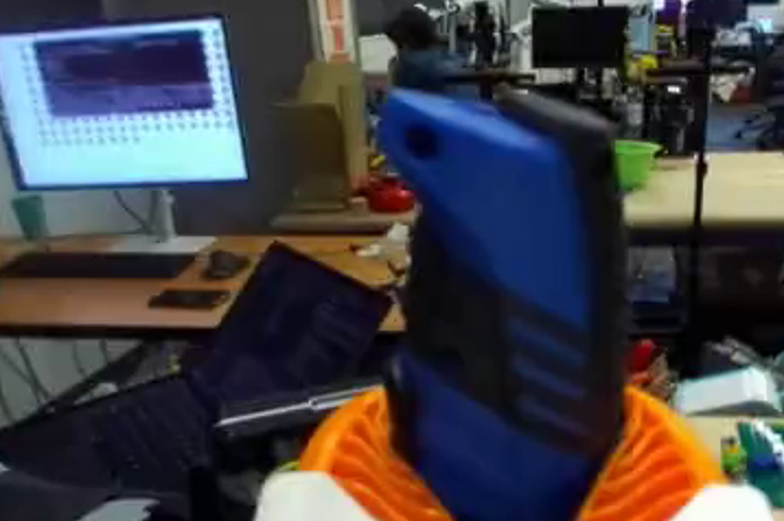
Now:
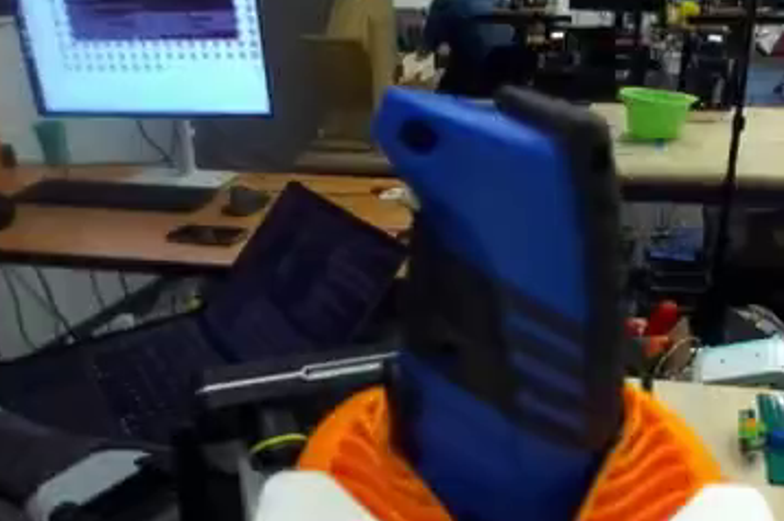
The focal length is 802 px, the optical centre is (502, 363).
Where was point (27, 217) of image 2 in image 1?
[8, 291]
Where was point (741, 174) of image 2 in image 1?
[707, 215]
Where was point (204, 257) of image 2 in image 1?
[187, 320]
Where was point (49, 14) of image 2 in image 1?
[26, 93]
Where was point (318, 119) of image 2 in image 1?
[293, 182]
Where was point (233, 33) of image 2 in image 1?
[208, 104]
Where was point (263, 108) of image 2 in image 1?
[240, 173]
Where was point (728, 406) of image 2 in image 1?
[710, 434]
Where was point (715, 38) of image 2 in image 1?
[673, 89]
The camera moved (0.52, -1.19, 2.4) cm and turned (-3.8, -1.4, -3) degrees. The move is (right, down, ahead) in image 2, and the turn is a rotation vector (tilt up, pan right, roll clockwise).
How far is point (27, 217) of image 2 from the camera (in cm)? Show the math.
In image 1: (8, 291)
Lens distortion: small
Without the rotation = (8, 291) rotated by (3.8, 1.4, 3) degrees = (36, 213)
Disparity in x = 36 − 27 = 9 px, too small to triangulate
Depth ≈ 173.7 cm
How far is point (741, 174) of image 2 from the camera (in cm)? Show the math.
In image 1: (707, 215)
Lens distortion: small
Without the rotation = (707, 215) rotated by (3.8, 1.4, 3) degrees = (740, 170)
Disparity in y = 170 − 174 = -4 px, too small to triangulate
Depth ≈ 201.0 cm
